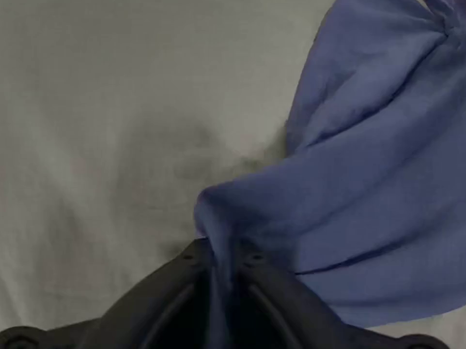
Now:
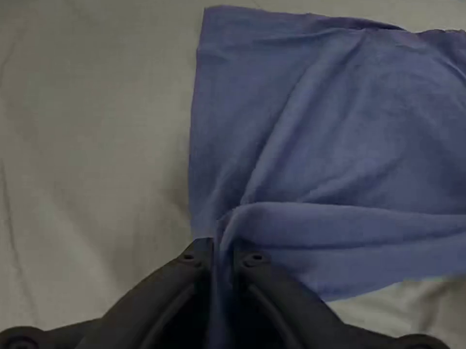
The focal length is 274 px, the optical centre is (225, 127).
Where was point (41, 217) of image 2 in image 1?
[1, 106]
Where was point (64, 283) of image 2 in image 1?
[18, 187]
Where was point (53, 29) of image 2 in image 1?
out of view
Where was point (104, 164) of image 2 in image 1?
[84, 45]
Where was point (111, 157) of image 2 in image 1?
[94, 37]
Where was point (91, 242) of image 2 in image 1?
[57, 132]
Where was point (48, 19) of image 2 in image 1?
out of view
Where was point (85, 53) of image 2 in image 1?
out of view
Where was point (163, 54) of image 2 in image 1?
out of view
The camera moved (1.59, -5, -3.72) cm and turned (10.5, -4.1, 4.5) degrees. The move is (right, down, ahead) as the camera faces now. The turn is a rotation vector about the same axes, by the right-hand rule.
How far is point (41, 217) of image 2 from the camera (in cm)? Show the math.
Match in image 1: (1, 106)
Lens distortion: too large to triangulate
Depth by eye ≈ 18.7 cm
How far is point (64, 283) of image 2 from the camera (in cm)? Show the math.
Match in image 1: (18, 187)
Lens distortion: too large to triangulate
Depth by eye ≈ 15.5 cm
